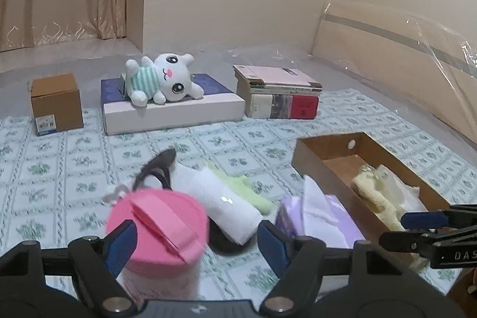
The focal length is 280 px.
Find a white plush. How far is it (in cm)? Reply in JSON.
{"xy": [163, 80], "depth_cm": 62.5}
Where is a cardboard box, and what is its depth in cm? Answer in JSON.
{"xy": [56, 104], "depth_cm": 58.3}
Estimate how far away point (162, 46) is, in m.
1.43
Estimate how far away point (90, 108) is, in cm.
74.2
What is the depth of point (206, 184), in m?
0.39
